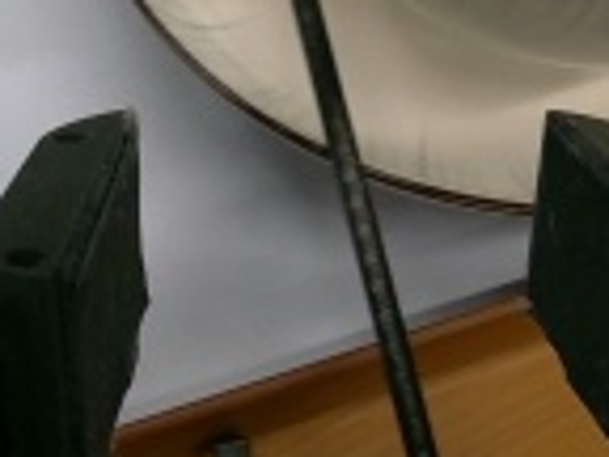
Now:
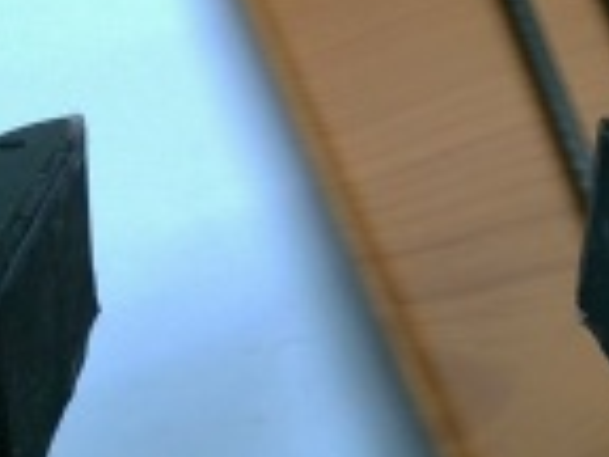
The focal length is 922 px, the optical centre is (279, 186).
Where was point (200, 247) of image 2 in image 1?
out of view
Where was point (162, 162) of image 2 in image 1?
out of view
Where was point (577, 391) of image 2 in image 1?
out of view
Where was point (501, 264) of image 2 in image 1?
out of view
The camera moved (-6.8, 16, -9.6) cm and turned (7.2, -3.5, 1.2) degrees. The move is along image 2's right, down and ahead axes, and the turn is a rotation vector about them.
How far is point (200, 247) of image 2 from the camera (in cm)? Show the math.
Same point in image 1: out of view, so can't triangulate
Estimated depth ≈ 18.3 cm
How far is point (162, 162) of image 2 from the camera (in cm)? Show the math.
Same point in image 1: out of view, so can't triangulate
Estimated depth ≈ 19.2 cm
